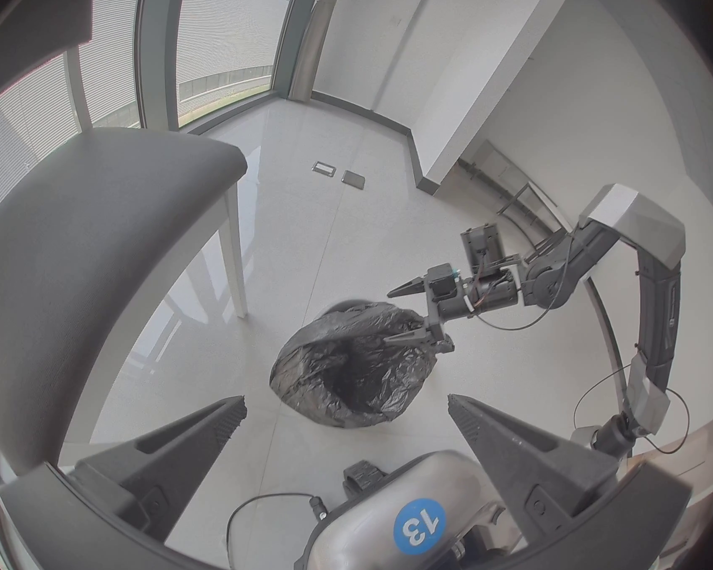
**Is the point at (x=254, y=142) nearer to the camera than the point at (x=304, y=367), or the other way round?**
the point at (x=304, y=367)

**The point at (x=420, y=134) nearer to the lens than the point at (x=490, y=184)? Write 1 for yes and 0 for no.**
1

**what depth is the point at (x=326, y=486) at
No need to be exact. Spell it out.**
three hundred ninety millimetres

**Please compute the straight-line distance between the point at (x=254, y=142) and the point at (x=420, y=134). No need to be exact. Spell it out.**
one thousand four hundred four millimetres

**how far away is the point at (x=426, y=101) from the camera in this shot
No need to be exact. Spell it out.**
one thousand seven hundred eighty-four millimetres

